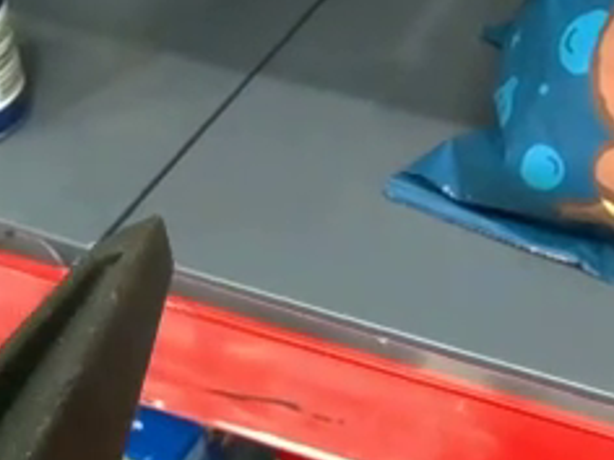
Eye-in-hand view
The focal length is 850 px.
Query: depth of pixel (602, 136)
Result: Somewhere near 22.8 centimeters.
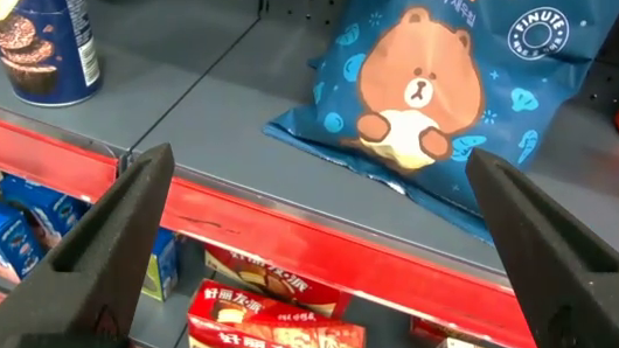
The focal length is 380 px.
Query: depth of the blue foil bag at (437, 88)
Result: Somewhere near 22.4 centimeters.
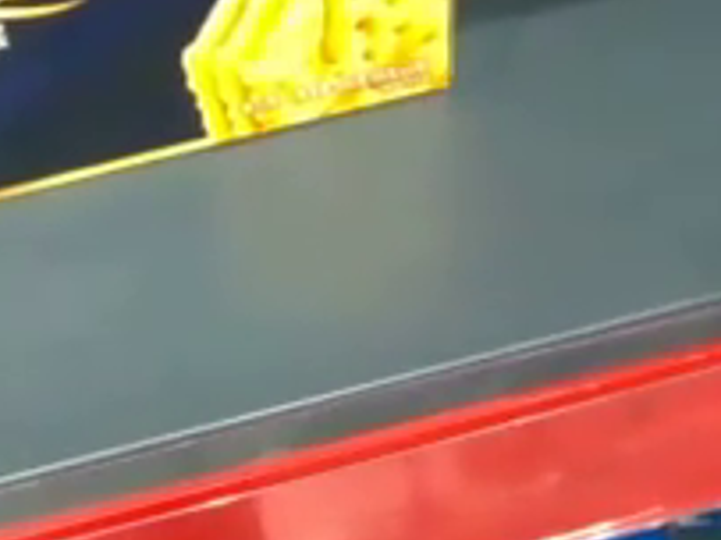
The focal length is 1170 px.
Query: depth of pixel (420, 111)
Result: Somewhere near 32.0 centimeters.
